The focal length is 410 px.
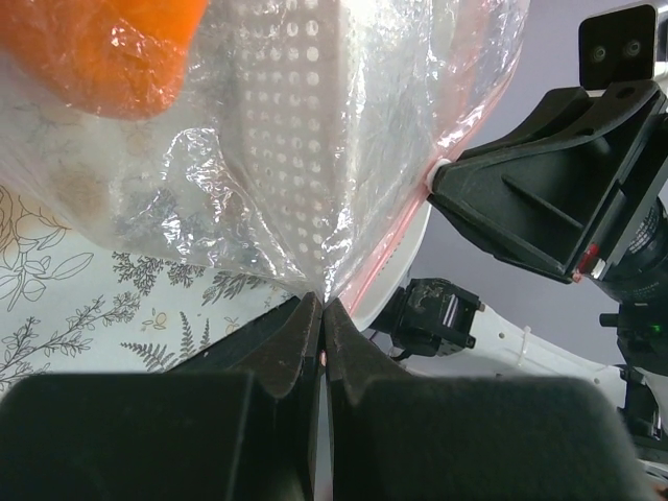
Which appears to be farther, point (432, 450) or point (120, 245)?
point (120, 245)

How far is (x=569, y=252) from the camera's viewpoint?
0.192 m

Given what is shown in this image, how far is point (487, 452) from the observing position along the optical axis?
30 millimetres

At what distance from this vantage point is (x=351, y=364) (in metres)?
0.083

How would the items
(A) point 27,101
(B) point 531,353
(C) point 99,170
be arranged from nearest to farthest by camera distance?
(A) point 27,101
(C) point 99,170
(B) point 531,353

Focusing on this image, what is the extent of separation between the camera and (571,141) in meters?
0.183

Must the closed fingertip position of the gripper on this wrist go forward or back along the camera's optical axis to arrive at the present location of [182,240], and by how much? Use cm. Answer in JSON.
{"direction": "forward", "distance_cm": 8.3}

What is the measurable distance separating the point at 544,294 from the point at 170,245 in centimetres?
68.1

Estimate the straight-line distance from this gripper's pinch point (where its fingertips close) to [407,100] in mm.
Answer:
92

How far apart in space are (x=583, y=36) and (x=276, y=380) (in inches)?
10.76

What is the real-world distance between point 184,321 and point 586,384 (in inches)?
10.07

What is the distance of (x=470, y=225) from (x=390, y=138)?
6.7 cm

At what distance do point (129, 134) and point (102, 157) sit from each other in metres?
0.018

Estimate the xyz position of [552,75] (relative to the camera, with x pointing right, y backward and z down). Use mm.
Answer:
(348, -621, -274)

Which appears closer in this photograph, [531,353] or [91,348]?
[91,348]

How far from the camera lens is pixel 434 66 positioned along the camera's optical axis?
0.175 m

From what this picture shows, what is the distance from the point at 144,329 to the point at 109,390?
220 mm

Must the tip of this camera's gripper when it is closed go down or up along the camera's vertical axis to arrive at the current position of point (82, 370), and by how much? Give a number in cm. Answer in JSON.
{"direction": "down", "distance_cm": 4.0}

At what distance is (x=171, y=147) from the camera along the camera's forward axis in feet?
0.694

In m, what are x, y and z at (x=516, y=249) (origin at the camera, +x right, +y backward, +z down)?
(0.090, -0.192, -0.002)

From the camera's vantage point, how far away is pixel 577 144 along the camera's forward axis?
18.4 centimetres

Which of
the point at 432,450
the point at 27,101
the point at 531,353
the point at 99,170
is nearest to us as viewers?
the point at 432,450

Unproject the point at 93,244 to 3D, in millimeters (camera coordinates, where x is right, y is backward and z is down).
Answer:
(-110, -192, -5)

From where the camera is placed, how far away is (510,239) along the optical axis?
0.186 metres

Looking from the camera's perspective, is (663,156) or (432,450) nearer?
(432,450)

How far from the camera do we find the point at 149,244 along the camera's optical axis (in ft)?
0.726

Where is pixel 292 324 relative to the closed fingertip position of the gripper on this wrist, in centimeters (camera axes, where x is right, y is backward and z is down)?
(-0.8, 3.9, 0.1)
